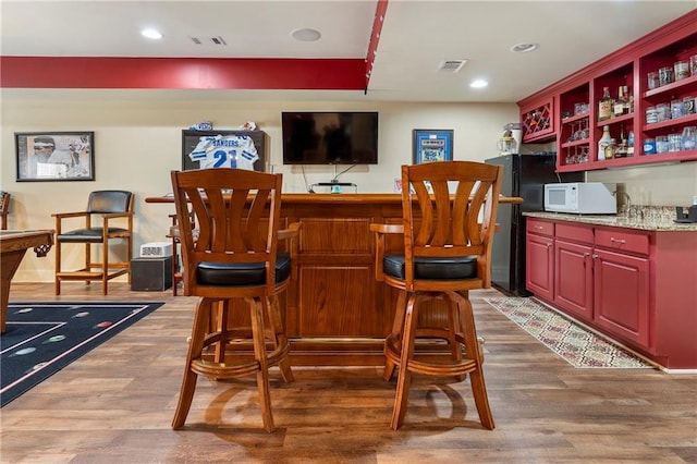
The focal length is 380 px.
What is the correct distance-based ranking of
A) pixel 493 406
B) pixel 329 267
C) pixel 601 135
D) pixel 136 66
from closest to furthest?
pixel 493 406 < pixel 329 267 < pixel 601 135 < pixel 136 66

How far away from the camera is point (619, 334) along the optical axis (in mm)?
2557

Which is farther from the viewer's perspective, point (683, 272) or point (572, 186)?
point (572, 186)

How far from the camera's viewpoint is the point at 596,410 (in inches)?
70.1

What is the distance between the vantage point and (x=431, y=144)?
471 cm

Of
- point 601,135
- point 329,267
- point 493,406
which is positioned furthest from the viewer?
point 601,135

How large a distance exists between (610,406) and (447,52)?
8.59 feet

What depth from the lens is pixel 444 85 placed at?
396 cm

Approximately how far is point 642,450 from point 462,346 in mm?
880

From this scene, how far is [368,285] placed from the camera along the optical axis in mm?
2164

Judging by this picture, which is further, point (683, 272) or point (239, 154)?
point (239, 154)

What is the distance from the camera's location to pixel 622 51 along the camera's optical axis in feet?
9.64

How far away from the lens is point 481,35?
272 centimetres

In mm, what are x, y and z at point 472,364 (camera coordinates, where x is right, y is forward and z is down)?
(522, 1613, 559)

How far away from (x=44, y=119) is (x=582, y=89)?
6.01 meters

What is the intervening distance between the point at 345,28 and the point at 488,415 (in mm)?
3029

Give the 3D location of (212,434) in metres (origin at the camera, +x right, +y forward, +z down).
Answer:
(-0.57, 1.60, 0.84)

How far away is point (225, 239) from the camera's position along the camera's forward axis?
1.52 metres

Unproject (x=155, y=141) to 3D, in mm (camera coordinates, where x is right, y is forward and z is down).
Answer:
(-2352, 4648, -1106)

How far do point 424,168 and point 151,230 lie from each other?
13.9 ft

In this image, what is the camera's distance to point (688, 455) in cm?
146

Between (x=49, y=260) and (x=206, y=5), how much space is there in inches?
149

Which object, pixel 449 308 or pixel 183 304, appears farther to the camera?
pixel 183 304
